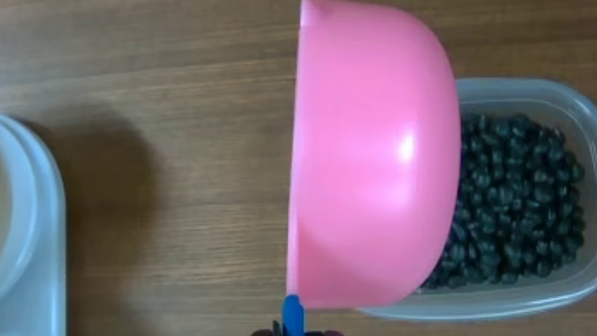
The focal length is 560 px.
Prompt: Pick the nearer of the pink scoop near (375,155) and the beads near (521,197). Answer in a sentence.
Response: The pink scoop is nearer the lens.

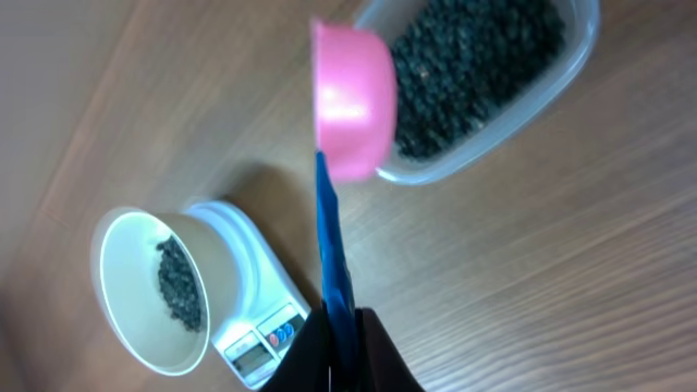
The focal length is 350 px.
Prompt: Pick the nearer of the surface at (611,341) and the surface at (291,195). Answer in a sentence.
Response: The surface at (611,341) is nearer the lens.

